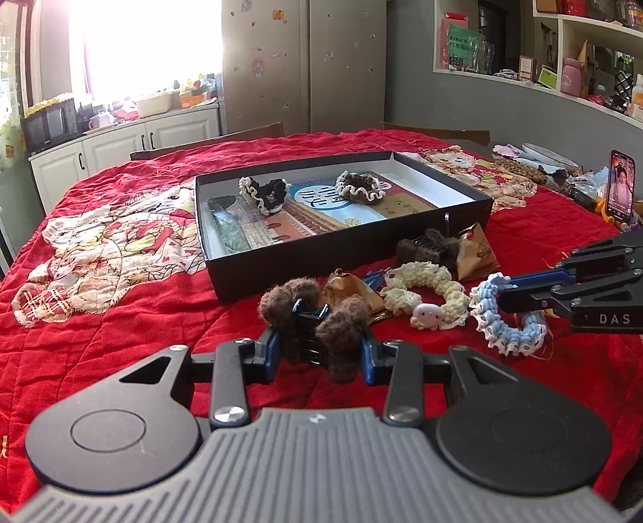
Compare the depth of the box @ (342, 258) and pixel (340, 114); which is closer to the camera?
The box @ (342, 258) is the nearer one.
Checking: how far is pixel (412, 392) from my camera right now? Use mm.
Roughly 69 mm from the viewpoint.
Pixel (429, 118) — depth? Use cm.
Roughly 136.6 cm.
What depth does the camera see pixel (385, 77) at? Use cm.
It's about 155.0 cm away.
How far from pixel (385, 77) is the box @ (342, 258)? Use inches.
68.0 in
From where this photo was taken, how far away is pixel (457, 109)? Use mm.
I'd estimate 1172 mm.
